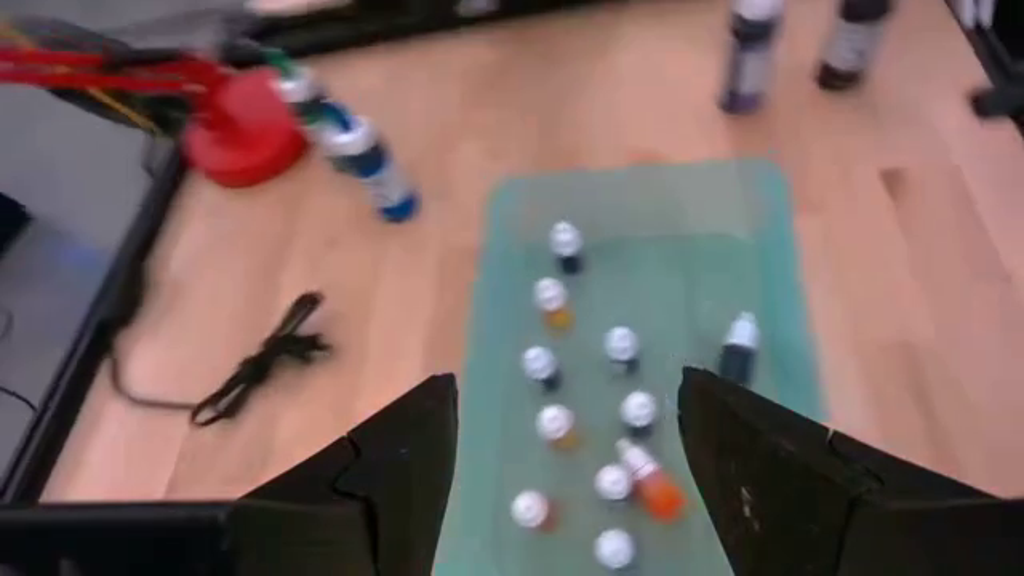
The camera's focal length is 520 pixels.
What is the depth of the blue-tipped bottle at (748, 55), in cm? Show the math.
Actual size: about 3.1 cm
Edge pixels: (730, 53), (771, 59)
Size in pixels = sqrt((771 - 730)^2 + (59 - 53)^2) = 41 px
Depth = focal length * actual size / size in pixels = 520 * 3.1 / 41 = 39.3 cm
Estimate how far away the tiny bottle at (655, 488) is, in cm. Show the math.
Actual size: about 5.4 cm
Edge pixels: (623, 439), (675, 517)
Size in pixels = sqrt((675 - 623)^2 + (517 - 439)^2) = 94 px
Depth = focal length * actual size / size in pixels = 520 * 5.4 / 94 = 29.9 cm
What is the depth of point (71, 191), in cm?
205.8
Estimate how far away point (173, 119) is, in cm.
60.8
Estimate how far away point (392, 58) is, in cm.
58.7
